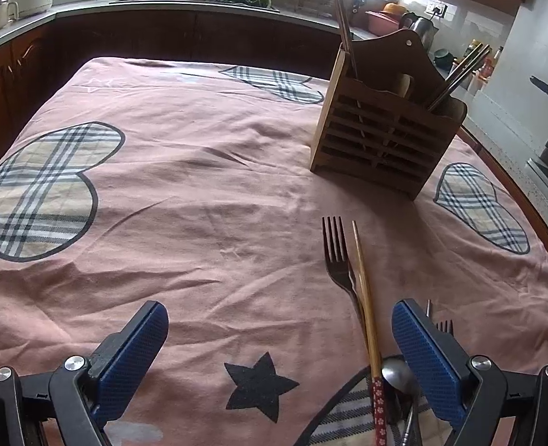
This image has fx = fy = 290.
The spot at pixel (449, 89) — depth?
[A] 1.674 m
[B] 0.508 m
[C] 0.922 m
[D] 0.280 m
D
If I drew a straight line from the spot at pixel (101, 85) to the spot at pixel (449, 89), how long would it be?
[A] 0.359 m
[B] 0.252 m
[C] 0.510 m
C
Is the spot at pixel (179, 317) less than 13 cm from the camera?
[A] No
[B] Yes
A
